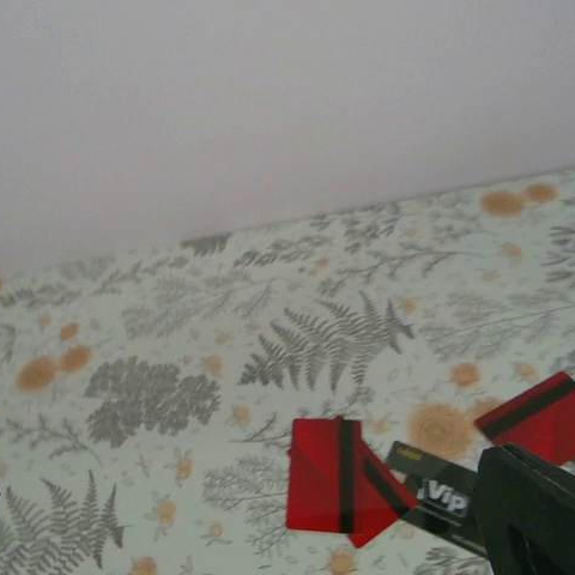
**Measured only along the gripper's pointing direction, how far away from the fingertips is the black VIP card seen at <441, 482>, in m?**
0.20 metres.

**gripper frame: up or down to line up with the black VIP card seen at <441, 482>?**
Down.

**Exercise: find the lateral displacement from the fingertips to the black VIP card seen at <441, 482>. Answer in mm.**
Right: 146 millimetres.

